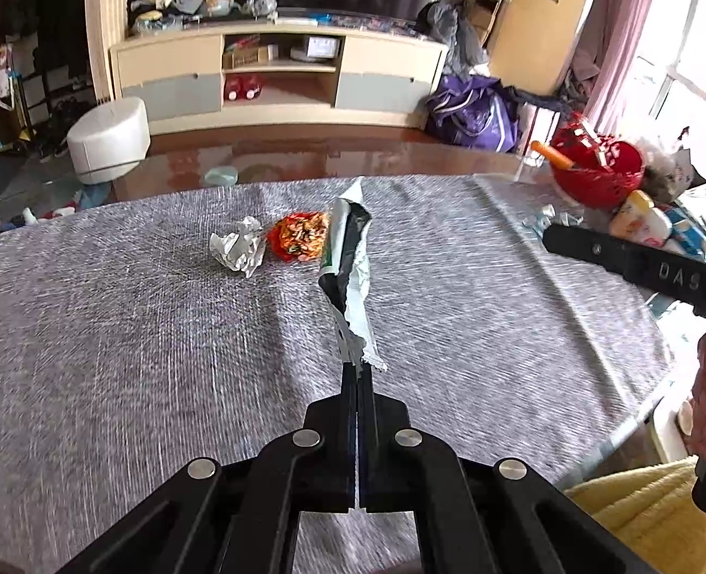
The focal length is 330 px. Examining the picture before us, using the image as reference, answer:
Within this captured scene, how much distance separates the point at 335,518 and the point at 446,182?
0.430 metres

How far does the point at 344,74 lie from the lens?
1240mm

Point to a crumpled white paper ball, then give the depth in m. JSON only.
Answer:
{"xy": [239, 253], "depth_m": 0.278}

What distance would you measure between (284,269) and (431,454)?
25.0 centimetres

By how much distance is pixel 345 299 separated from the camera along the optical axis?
0.119 metres

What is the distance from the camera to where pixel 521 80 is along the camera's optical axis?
1.434 metres

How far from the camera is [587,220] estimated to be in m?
0.480

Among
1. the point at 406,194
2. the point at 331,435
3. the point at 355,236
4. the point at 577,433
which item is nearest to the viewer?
the point at 331,435

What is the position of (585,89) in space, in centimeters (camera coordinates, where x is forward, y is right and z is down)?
(132.8, 134.0, -114.6)

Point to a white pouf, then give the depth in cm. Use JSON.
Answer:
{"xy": [108, 139], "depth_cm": 77.5}

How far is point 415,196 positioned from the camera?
1.344 feet

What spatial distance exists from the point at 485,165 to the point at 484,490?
56.9 centimetres

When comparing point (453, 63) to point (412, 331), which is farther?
point (453, 63)

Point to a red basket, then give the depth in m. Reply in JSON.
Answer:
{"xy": [595, 169], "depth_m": 0.457}

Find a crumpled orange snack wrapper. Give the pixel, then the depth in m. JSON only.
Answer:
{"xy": [300, 235], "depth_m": 0.282}

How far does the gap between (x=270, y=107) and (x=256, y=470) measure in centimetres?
151.0

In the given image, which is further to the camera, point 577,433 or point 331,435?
point 577,433

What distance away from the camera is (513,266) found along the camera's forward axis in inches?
14.08

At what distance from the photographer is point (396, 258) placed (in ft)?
1.092

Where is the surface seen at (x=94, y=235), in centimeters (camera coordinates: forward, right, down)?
(28.7, -28.8, -5.7)

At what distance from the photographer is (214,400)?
0.213m

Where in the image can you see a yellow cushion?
[645, 514]

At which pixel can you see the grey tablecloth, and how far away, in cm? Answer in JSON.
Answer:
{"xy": [86, 351], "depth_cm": 21.1}
